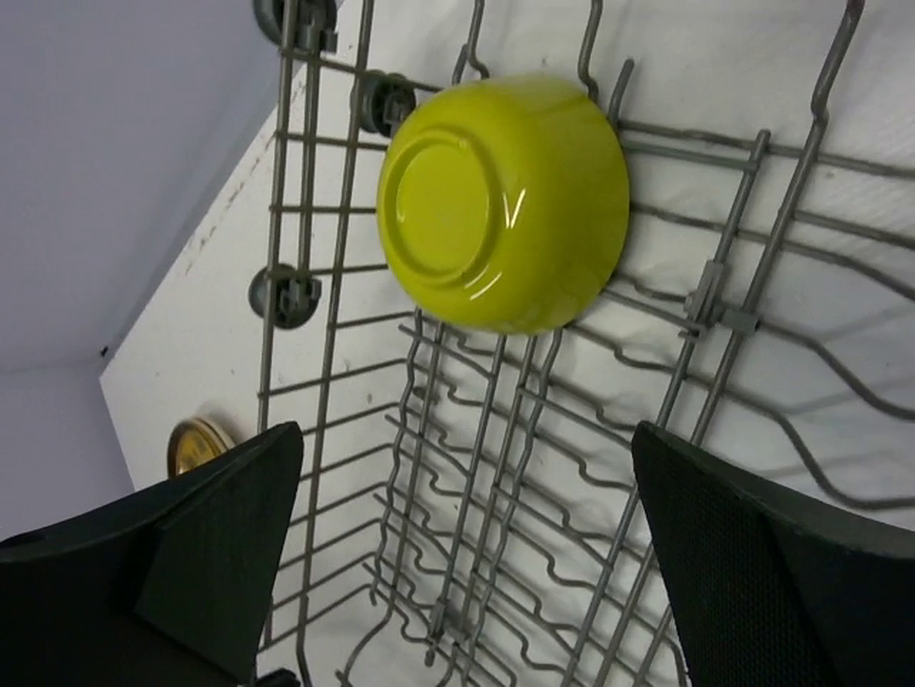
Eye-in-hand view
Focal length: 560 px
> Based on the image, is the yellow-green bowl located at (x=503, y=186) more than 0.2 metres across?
No.
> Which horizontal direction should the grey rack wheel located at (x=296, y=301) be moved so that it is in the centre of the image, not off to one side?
Right.
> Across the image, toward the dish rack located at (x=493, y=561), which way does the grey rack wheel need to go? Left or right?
Right.
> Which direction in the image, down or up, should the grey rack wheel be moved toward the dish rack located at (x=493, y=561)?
Down.
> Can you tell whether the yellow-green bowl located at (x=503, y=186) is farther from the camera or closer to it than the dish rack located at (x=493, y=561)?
Closer.
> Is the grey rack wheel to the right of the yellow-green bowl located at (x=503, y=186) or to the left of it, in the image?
Left.
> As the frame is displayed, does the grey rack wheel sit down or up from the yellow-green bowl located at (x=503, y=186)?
Down.
